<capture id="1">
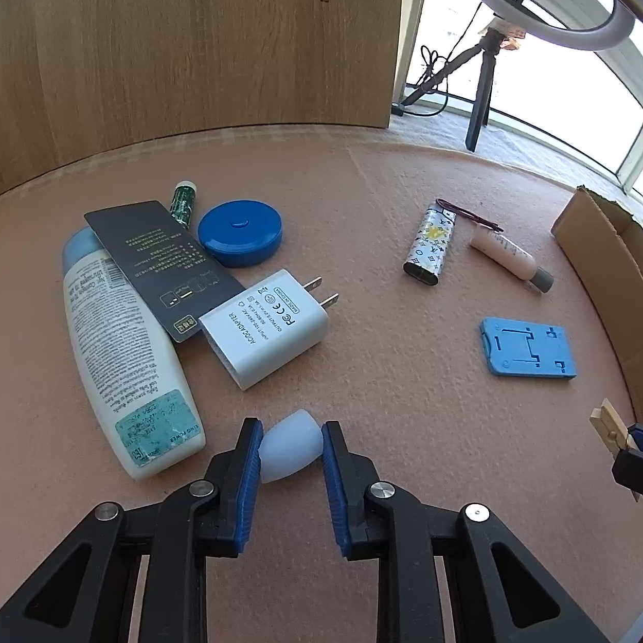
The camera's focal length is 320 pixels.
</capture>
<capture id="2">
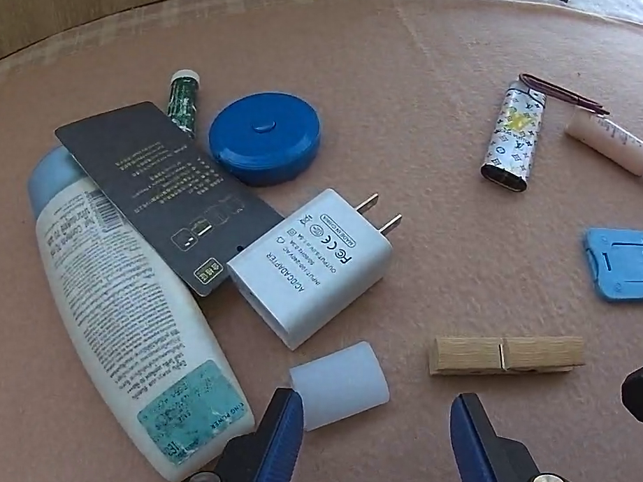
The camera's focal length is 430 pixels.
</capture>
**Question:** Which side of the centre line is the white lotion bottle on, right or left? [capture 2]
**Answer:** Left.

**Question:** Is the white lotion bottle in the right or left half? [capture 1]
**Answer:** Left.

